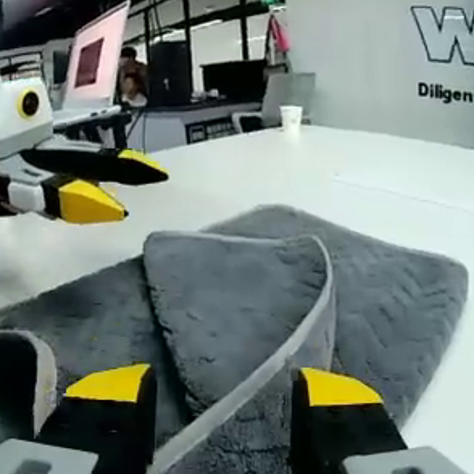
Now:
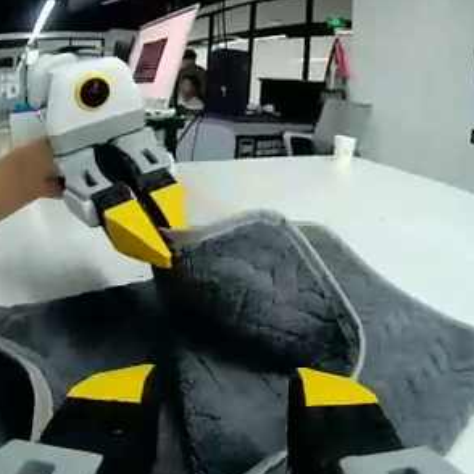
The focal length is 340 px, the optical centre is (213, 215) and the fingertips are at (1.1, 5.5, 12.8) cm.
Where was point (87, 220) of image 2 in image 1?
[41, 206]
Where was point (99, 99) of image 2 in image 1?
[32, 107]
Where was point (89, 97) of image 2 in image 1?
[26, 107]
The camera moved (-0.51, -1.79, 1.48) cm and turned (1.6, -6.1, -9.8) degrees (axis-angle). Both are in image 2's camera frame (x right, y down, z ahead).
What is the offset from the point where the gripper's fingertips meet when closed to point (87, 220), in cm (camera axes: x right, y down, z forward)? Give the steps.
In image 1: (41, 206)
Lens distortion: too large to triangulate
Depth ≈ 20.8 cm
Right of the camera ≈ -8.1 cm
Down from the camera ≈ 0.3 cm
Offset = (right, down, depth) − fingertips = (-8.1, 0.3, 20.8) − (1.1, 5.5, 12.8) = (-9.2, -5.2, 8.0) cm
Is that point where the fingertips would close? no
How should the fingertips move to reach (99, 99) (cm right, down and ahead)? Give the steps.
In image 1: (32, 107)
Lens distortion: too large to triangulate
Depth ≈ 23.0 cm
Right of the camera ≈ -8.4 cm
Down from the camera ≈ -8.6 cm
Offset = (right, down, depth) − fingertips = (-8.4, -8.6, 23.0) − (1.1, 5.5, 12.8) = (-9.5, -14.1, 10.2) cm
Is that point where the fingertips would close? no
